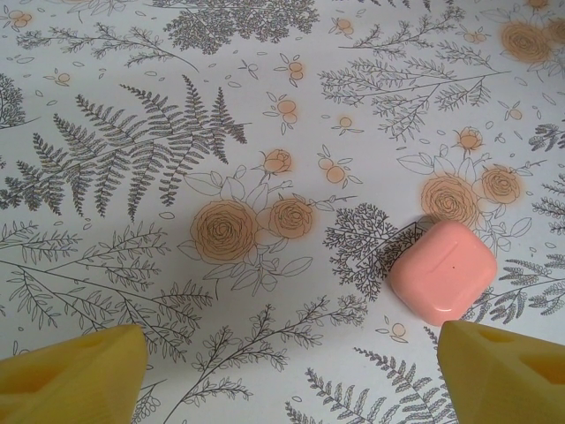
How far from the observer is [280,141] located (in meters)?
0.233

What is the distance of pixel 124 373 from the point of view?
0.268 ft

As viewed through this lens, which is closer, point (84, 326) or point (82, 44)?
point (84, 326)

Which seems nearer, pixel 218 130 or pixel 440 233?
pixel 440 233

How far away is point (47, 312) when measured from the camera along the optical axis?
18.5 centimetres

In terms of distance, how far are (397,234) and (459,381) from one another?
0.139m

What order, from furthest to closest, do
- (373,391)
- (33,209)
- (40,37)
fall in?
(40,37) > (33,209) > (373,391)

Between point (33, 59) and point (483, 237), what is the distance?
33.1 cm

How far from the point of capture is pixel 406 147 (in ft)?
0.784

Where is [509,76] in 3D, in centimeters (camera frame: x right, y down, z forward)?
(17.8, -10.8, 27.0)

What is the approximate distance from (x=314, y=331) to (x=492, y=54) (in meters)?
0.262

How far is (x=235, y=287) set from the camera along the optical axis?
0.197 m

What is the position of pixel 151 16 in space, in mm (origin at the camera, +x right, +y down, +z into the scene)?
(-104, -152, 264)

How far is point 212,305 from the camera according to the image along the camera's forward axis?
0.193 meters

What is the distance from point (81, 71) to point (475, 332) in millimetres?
280

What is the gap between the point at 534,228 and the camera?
0.225 m

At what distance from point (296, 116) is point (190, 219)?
10.2cm

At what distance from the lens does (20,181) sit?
21.0 centimetres

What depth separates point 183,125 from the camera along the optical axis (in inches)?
9.13

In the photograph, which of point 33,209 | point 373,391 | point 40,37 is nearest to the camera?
point 373,391

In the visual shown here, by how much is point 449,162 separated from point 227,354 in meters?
0.190

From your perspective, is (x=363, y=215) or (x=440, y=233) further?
(x=363, y=215)

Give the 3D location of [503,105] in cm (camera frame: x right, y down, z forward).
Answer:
(16.6, -8.1, 25.9)
